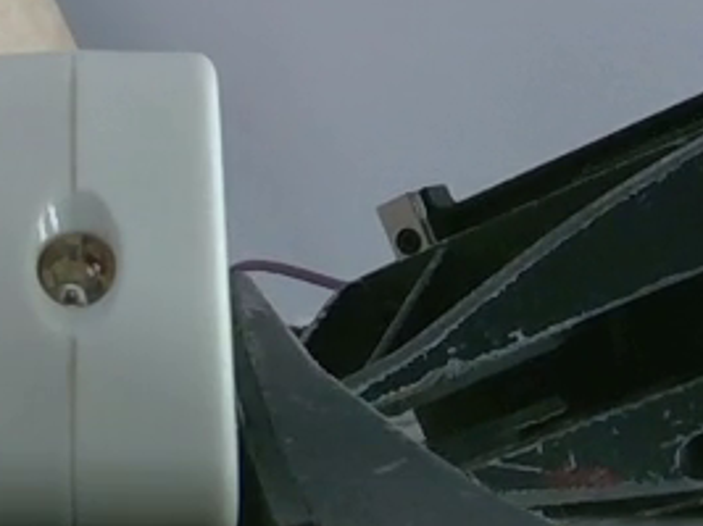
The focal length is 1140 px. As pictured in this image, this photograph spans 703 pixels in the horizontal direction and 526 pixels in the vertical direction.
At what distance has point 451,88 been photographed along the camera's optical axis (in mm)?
870

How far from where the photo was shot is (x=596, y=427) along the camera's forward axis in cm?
19.4

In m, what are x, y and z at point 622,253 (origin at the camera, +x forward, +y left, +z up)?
(0.197, -0.042, 0.002)

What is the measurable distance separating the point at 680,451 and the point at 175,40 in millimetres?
725

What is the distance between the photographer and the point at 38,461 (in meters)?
0.075

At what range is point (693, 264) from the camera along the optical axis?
196 millimetres

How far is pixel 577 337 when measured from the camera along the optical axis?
0.660ft

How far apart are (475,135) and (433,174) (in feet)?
0.151

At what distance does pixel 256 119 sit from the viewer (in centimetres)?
89.4

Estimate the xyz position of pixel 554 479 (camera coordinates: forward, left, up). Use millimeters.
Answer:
(192, -30, -33)

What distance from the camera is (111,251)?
0.079 meters

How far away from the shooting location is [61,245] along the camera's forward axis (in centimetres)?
7.8

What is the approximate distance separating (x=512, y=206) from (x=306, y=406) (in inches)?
5.36

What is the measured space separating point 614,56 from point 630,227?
0.682 meters

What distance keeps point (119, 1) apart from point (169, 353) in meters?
0.817

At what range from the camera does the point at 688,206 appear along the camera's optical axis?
0.648 feet

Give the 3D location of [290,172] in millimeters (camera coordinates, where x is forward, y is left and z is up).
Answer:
(916, 52, 73)
